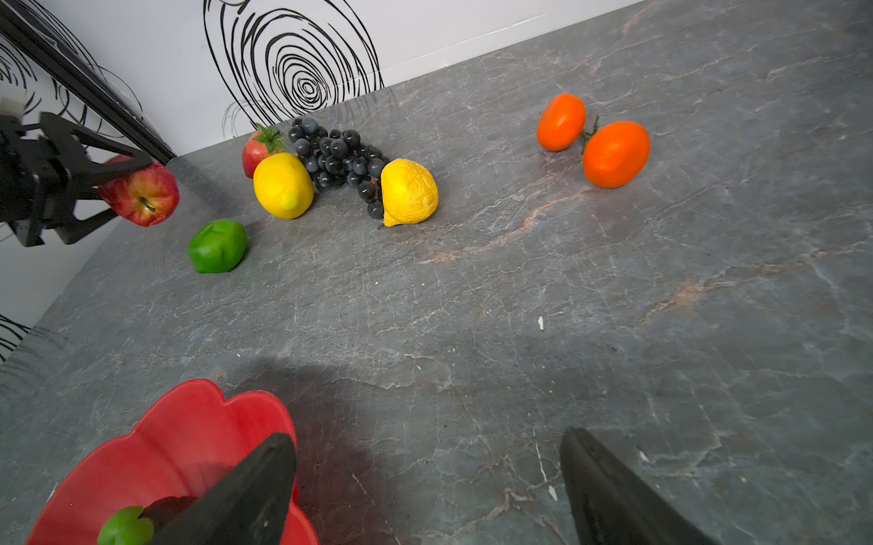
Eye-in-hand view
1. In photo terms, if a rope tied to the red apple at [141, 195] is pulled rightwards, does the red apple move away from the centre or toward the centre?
toward the centre
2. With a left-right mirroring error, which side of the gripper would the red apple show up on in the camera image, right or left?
right
